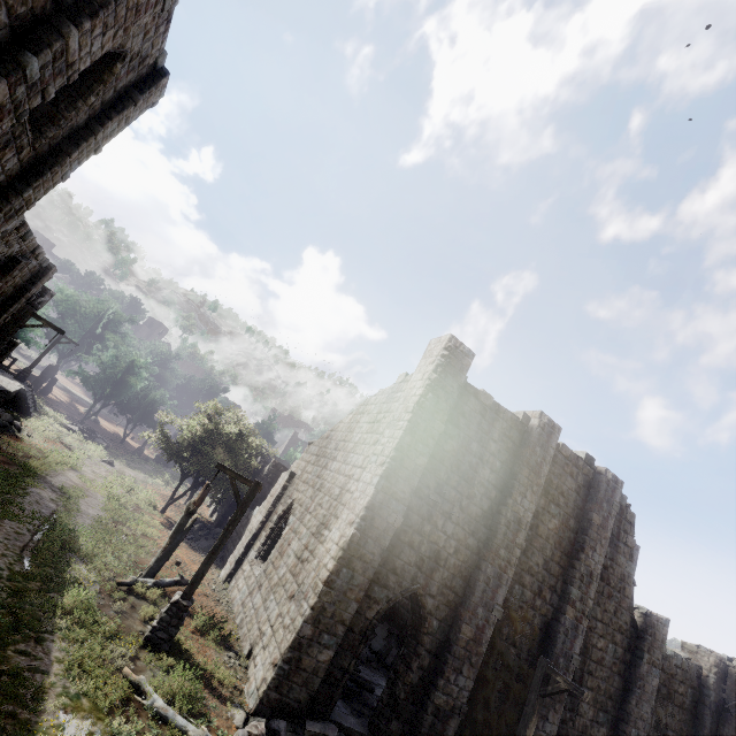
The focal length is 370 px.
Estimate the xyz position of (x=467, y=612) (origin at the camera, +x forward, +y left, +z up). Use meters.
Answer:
(12.00, -3.24, -7.97)

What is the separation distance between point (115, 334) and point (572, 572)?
184ft

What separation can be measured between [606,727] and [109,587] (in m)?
18.9

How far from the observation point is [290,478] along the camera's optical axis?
1945 centimetres

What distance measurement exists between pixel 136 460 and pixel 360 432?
1195 inches

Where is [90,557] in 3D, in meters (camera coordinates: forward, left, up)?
(12.54, 9.46, -6.45)

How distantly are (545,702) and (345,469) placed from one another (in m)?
10.5

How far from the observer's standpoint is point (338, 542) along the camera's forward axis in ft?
36.2

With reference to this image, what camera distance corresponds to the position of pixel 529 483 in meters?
13.8

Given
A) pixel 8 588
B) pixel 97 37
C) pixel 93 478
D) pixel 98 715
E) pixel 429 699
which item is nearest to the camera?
pixel 98 715

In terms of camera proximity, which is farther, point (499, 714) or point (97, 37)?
point (499, 714)

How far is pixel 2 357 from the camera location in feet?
78.4

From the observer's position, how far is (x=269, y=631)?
11688mm

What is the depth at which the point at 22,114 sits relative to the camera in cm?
706

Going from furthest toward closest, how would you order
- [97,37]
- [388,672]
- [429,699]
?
[388,672] → [429,699] → [97,37]

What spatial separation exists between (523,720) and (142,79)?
72.0 feet

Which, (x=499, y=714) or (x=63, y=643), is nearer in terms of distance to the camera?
(x=63, y=643)

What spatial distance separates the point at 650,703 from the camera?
1488cm

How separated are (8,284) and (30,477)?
860 cm

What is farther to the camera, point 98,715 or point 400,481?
point 400,481

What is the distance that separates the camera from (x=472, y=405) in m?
13.7

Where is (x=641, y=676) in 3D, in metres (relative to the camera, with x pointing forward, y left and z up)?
(14.87, -11.03, -12.47)

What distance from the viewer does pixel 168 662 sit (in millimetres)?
9227
